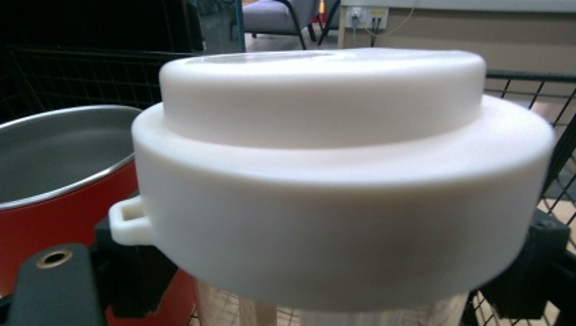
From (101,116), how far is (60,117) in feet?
0.062

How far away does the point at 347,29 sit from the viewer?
1.292m

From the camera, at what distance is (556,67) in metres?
1.211

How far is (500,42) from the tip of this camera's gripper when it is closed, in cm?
147.3

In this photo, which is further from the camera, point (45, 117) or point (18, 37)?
point (18, 37)

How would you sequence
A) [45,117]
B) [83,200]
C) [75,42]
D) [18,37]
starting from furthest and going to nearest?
1. [75,42]
2. [18,37]
3. [45,117]
4. [83,200]

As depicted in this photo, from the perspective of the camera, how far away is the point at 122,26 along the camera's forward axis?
43.94 inches

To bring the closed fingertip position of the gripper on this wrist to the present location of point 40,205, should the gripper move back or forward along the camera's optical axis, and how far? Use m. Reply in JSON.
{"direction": "back", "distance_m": 0.018}

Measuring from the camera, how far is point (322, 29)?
3418 millimetres

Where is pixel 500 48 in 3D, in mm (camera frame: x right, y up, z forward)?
(881, 473, 1210)

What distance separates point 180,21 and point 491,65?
1.305 meters

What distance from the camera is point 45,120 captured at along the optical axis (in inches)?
5.99

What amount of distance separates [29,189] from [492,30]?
1.508m

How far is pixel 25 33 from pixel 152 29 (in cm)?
40.3

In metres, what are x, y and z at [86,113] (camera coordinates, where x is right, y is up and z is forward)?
(-0.109, 0.027, 0.159)

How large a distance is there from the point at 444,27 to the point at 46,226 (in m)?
1.448

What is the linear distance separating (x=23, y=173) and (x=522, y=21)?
5.088ft

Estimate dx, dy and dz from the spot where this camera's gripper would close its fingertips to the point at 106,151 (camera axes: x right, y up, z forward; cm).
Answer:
(-11.2, 1.3, 5.5)

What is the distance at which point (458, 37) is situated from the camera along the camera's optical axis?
3.992 feet

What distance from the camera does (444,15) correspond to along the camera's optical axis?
3.883 ft

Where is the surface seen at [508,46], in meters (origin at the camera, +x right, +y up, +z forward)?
(0.908, 0.475, 1.201)

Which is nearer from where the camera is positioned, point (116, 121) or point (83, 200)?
point (83, 200)

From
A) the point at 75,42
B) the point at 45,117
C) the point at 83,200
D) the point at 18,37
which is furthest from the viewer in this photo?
the point at 75,42

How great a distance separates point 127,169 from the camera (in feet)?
0.365

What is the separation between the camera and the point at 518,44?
119.0 centimetres

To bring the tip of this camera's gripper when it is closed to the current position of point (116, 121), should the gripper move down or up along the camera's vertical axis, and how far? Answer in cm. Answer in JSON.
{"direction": "up", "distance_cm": 2.9}

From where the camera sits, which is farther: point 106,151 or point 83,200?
point 106,151
